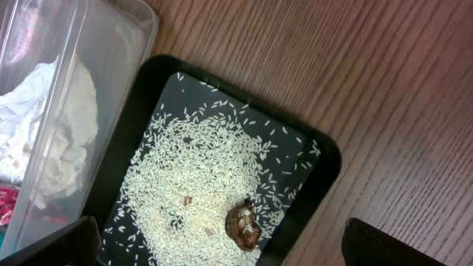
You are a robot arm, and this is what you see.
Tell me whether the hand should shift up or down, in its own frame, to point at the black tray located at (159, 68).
It's up in the gripper's frame.
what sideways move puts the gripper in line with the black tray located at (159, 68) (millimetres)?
Looks like 57 mm left.
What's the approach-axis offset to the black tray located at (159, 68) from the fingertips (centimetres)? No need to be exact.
Roughly 17 cm.
